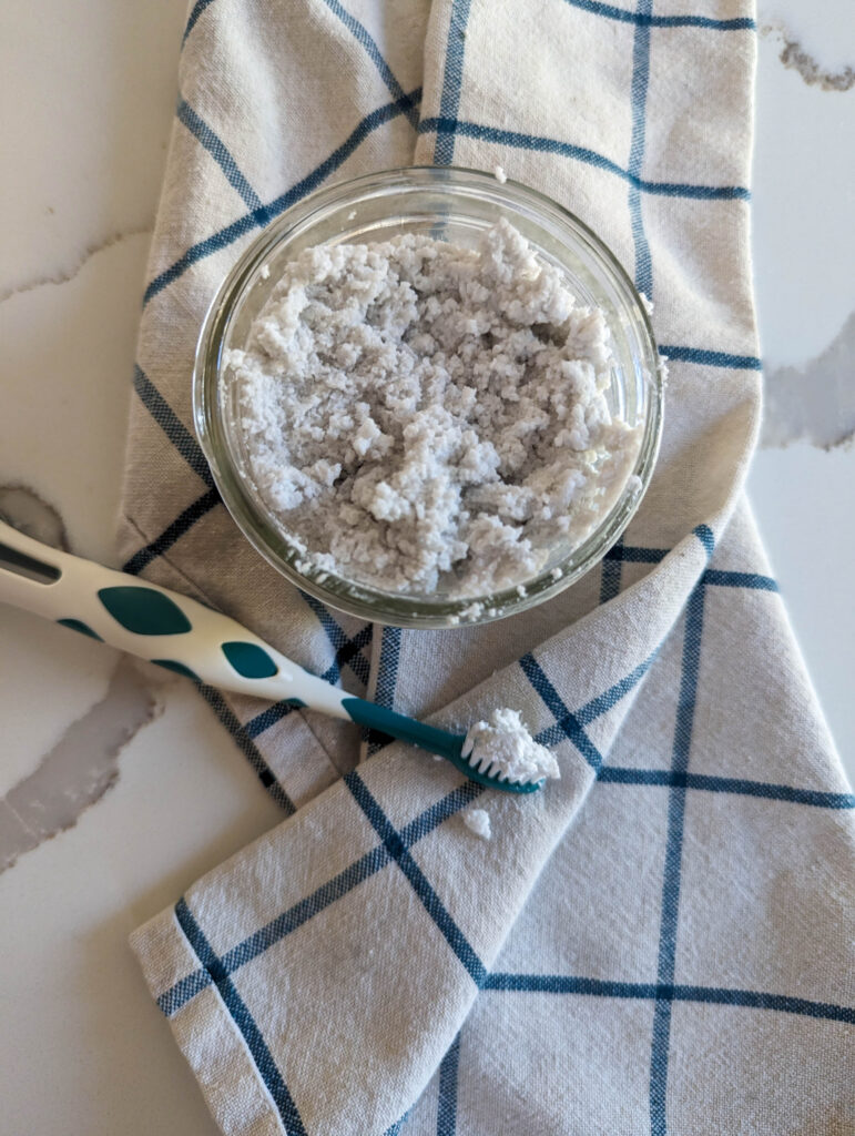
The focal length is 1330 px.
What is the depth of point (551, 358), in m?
0.249
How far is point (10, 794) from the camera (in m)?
0.289
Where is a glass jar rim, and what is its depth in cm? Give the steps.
Location: (275, 537)
Endpoints: (360, 176), (459, 622)
Size in pixels = √((459 - 360)² + (622 - 176)²) = 457 px
True size ≈ 9.0 cm
Distance from the camera = focal length · true size / size in pixels = 1330 · 9.0 / 457 = 26.2 cm
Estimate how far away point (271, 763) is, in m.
0.288
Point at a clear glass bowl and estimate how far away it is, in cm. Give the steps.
Location: (459, 225)
Endpoints: (231, 508), (596, 235)
Size in pixels = √((596 - 231)² + (508 - 235)²) = 456 px
True size ≈ 9.2 cm
Distance from the camera = focal length · true size / size in pixels = 1330 · 9.2 / 456 = 26.8 cm
